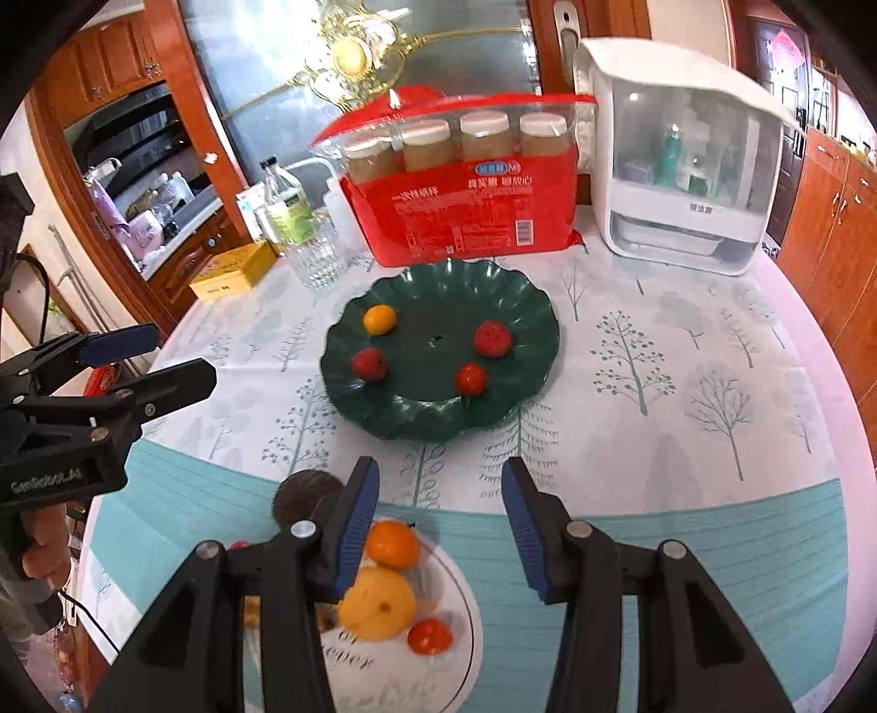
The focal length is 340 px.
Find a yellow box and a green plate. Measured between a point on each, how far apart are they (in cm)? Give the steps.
Yellow box: pixel (235, 271), depth ≈ 49.8 cm
Green plate: pixel (443, 300), depth ≈ 37.9 cm
Difference across the image ≈ 38.2 cm
Depth difference = 49.8 - 37.9 = 11.9 cm
Total distance = √(difference across the image² + depth difference²) = √(38.2² + 11.9²) = 40.0 cm
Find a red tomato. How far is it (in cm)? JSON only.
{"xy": [431, 637], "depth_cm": 16.8}
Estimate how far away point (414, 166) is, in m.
0.32
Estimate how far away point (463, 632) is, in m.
0.18
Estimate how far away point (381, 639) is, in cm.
16.4
